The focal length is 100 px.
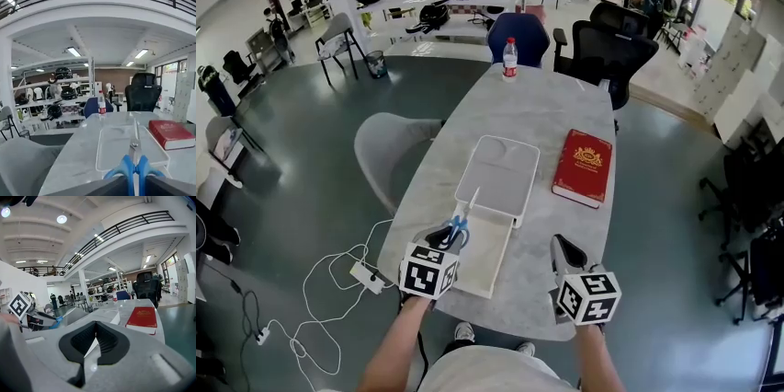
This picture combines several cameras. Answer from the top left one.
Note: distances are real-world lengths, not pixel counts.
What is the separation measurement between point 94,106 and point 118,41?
9.916 ft

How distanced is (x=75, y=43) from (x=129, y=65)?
2.766 metres

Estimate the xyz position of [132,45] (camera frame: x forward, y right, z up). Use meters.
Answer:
(3.866, 1.162, 2.043)

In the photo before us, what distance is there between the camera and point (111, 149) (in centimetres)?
29.5

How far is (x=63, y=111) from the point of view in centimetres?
302.9

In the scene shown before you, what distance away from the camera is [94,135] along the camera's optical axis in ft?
1.935

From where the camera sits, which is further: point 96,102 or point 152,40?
point 152,40

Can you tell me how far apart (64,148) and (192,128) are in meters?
2.929

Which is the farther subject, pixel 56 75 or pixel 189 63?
pixel 189 63

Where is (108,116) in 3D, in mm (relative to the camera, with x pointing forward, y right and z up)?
(961, 91, -163)

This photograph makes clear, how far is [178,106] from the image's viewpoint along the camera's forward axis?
9.997 ft

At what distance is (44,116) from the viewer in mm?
2491

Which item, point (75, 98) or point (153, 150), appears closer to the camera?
point (153, 150)

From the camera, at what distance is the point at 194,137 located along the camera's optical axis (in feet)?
1.045

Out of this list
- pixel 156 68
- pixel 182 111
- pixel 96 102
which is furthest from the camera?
pixel 156 68

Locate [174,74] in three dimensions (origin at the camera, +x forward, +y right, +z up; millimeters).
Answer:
(3830, 3162, 1219)

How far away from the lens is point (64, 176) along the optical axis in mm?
304

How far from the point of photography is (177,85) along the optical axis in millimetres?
3175

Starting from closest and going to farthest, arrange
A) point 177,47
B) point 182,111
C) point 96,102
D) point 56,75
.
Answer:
point 96,102
point 56,75
point 182,111
point 177,47

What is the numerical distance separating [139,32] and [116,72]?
8.636ft

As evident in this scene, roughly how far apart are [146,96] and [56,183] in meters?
1.261

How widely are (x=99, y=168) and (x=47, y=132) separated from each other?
9.527 feet

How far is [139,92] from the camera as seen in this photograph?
4.015ft
